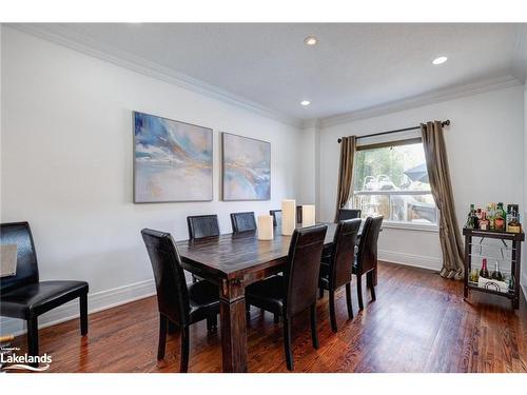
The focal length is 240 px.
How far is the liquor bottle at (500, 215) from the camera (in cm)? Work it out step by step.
Endpoints: (499, 202), (499, 231)
Actual size ~ 31.2 cm
Apparent size = 231 - 202 = 29 px
Depth = focal length * actual size / apparent size = 240 * 31.2 / 29 = 258.2 cm
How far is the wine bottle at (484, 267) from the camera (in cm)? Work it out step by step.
Endpoints: (482, 258), (485, 278)
Actual size ~ 21.6 cm
Apparent size = sqrt((485 - 482)**2 + (278 - 258)**2) = 20 px
Depth = focal length * actual size / apparent size = 240 * 21.6 / 20 = 259.2 cm
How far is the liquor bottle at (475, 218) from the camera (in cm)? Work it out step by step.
Endpoints: (475, 210), (476, 228)
Actual size ~ 20.5 cm
Apparent size = sqrt((476 - 475)**2 + (228 - 210)**2) = 18 px
Depth = focal length * actual size / apparent size = 240 * 20.5 / 18 = 273.3 cm
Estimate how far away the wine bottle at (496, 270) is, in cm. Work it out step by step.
Endpoints: (495, 261), (501, 281)
Actual size ~ 22.3 cm
Apparent size = sqrt((501 - 495)**2 + (281 - 261)**2) = 21 px
Depth = focal length * actual size / apparent size = 240 * 22.3 / 21 = 254.9 cm
